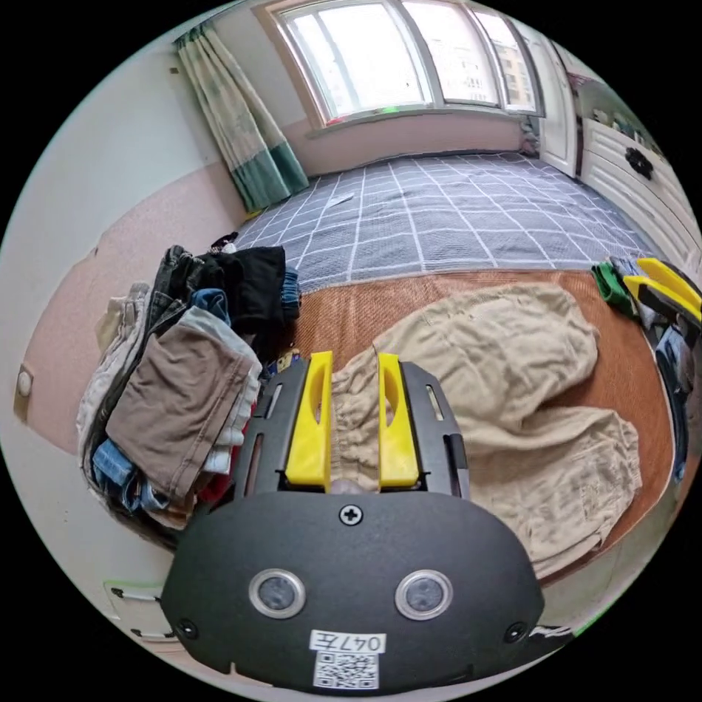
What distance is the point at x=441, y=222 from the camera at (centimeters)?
Roughly 113 cm.
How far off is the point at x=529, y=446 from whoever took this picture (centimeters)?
Roughly 40 cm.
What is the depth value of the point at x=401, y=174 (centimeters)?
The point at x=401, y=174 sits about 190 cm away.
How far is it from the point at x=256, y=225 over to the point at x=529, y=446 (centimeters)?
Just about 318 cm.
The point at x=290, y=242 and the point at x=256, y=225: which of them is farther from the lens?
That would be the point at x=256, y=225.
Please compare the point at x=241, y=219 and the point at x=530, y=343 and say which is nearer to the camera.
It looks like the point at x=530, y=343 is nearer.
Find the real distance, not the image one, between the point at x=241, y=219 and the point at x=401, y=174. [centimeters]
My estimate is 247 cm.
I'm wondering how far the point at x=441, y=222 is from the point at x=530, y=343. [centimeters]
roughly 98 cm
